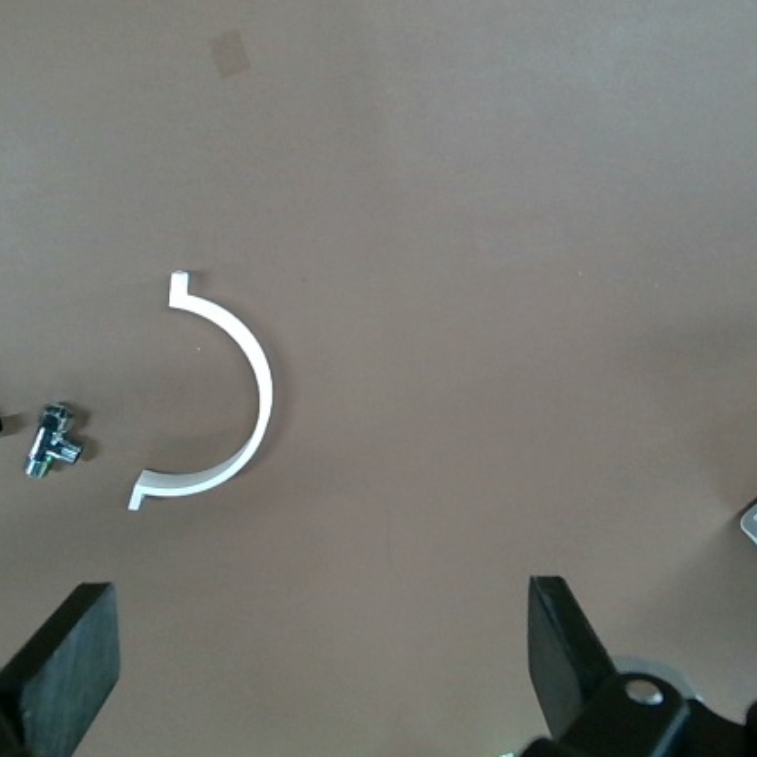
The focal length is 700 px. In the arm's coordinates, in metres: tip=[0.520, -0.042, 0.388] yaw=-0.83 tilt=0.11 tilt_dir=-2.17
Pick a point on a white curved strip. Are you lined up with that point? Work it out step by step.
White curved strip: at (154, 482)
Going straight down, the gripper lands at: (343, 313)
Offset right in the image ≈ -0.157 m
Offset up in the image ≈ -0.135 m
Image right, in the arm's axes = (cos(yaw), sin(yaw)) = (cos(-0.83), sin(-0.83)) = (0.675, -0.738)
Image up, in the arm's axes = (-sin(yaw), cos(yaw)) = (0.738, 0.675)
Move = offset right × image right + offset up × image up = -0.157 × (0.675, -0.738) + (-0.135) × (0.738, 0.675) = (-0.206, 0.025) m
Target = tip + move = (0.520, -0.042) + (-0.206, 0.025) = (0.314, -0.017) m
Distance to move = √((-0.206)² + 0.025²) = 0.208 m
Lined up (within 0.02 m)? 0.208 ≥ 0.02, so no
